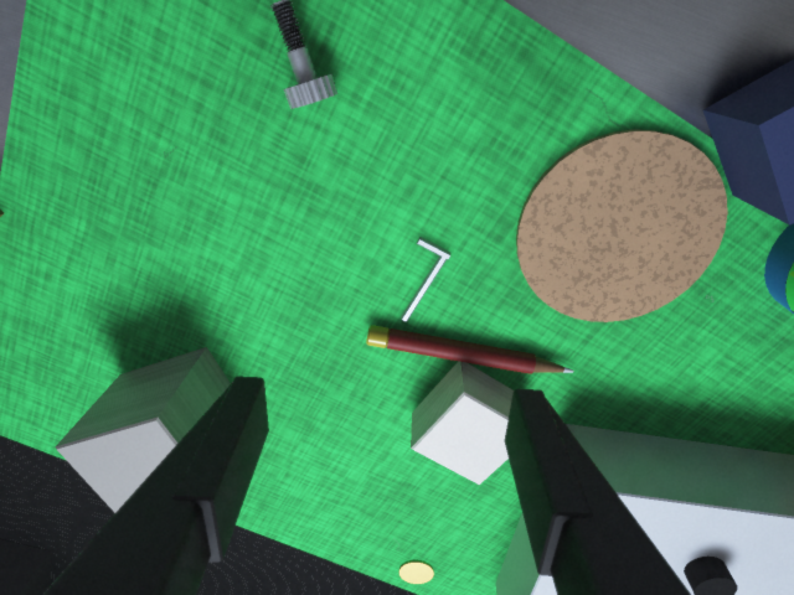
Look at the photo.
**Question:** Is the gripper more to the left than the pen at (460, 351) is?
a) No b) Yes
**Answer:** b

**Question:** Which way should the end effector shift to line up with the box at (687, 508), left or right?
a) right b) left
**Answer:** a

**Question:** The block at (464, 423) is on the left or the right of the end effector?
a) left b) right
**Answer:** b

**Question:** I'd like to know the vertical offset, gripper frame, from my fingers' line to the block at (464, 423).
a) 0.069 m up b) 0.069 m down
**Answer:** b

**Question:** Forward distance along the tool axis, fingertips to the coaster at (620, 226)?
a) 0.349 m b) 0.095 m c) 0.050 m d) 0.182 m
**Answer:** b

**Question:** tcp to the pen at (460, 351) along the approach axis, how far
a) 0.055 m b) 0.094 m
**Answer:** b

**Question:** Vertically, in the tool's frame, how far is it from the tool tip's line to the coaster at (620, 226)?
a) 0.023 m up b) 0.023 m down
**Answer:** a

